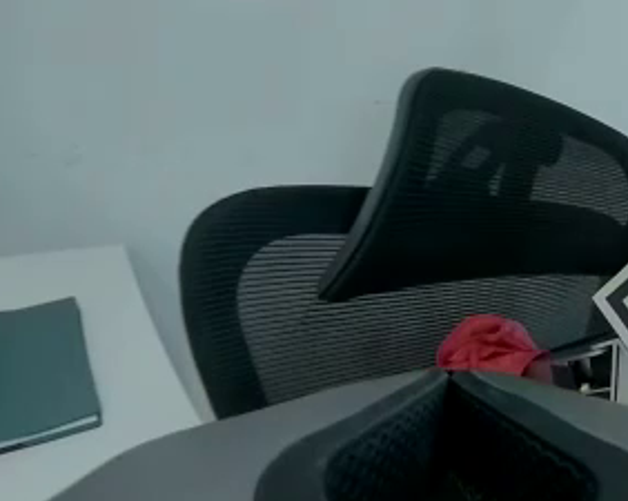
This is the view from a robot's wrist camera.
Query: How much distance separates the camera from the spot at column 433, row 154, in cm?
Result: 18.6 cm
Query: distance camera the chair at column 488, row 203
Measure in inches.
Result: 9.3 in
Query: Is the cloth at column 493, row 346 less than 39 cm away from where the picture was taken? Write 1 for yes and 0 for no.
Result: 1
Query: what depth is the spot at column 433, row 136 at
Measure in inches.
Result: 7.2 in
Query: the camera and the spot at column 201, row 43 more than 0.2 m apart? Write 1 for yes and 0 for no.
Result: 1
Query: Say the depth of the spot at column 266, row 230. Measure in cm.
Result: 26.1 cm
